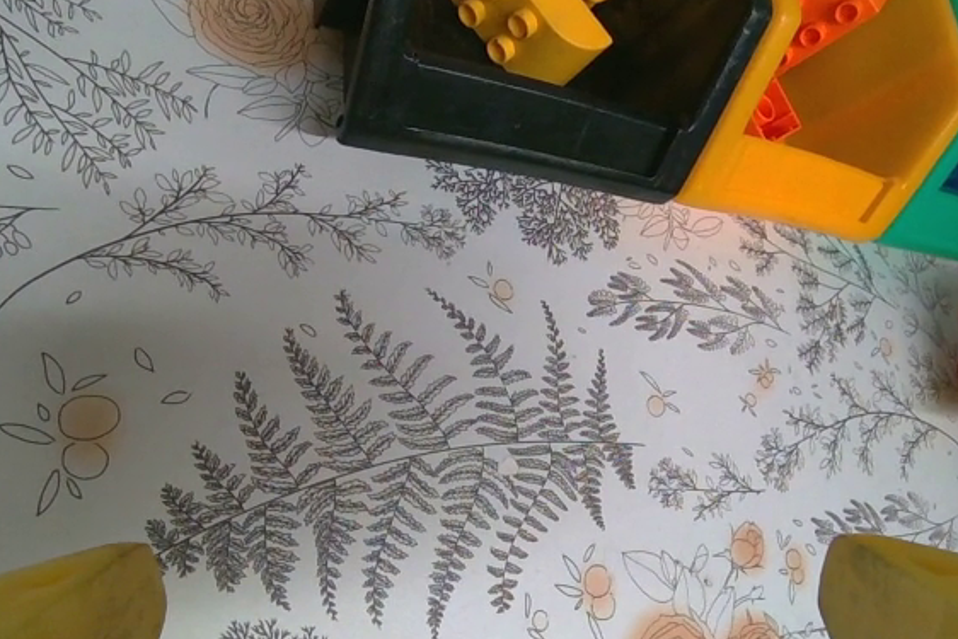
gap fingertips the black container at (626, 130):
6.1 in
the orange-yellow bin at (887, 96) left-right offset from the jaws:
Right: 6.8 in
wrist image vertical delta from the tool axis to the orange-yellow bin at (887, 96):
Up: 1.5 in
depth of the orange-yellow bin at (887, 96):
11.0 in
